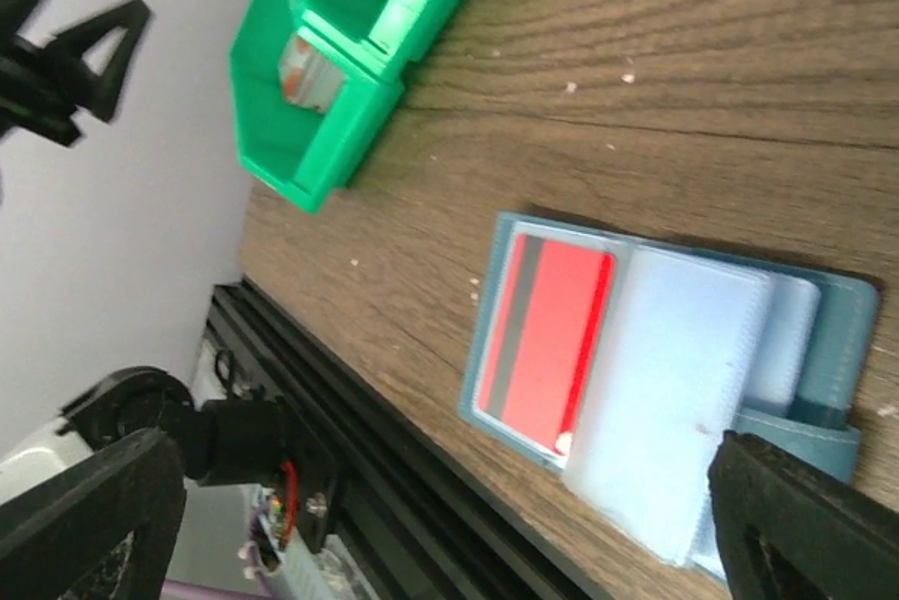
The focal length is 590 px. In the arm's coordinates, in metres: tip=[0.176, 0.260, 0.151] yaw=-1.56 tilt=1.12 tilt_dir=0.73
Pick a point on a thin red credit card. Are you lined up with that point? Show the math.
Thin red credit card: at (545, 336)
Where the gripper would land if lowered vertically: (802, 456)
Gap right in the image ≈ -0.098 m
Gap up in the image ≈ 0.048 m
Image right, in the arm's axes = (cos(yaw), sin(yaw)) = (cos(-1.56), sin(-1.56)) = (0.011, -1.000)
Image up, in the arm's axes = (-sin(yaw), cos(yaw)) = (1.000, 0.011)
Move = gap right · image right + gap up · image up = -0.098 · (0.011, -1.000) + 0.048 · (1.000, 0.011) = (0.047, 0.099) m
New position = tip + move = (0.176, 0.260) + (0.047, 0.099) = (0.223, 0.359) m
Distance to move = √(0.047² + 0.099²) = 0.110 m
Lined up (within 0.02 m)? 0.110 ≥ 0.02, so no
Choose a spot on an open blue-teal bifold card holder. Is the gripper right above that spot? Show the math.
Open blue-teal bifold card holder: at (668, 392)
Where the gripper would land if lowered vertically: (802, 456)
Gap right in the image ≈ -0.038 m
Gap up in the image ≈ 0.019 m
Image right, in the arm's axes = (cos(yaw), sin(yaw)) = (cos(-1.56), sin(-1.56)) = (0.011, -1.000)
Image up, in the arm's axes = (-sin(yaw), cos(yaw)) = (1.000, 0.011)
Move = gap right · image right + gap up · image up = -0.038 · (0.011, -1.000) + 0.019 · (1.000, 0.011) = (0.019, 0.038) m
New position = tip + move = (0.176, 0.260) + (0.019, 0.038) = (0.195, 0.298) m
Distance to move = √(0.019² + 0.038²) = 0.042 m
Lined up (within 0.02 m)? 0.042 ≥ 0.02, so no
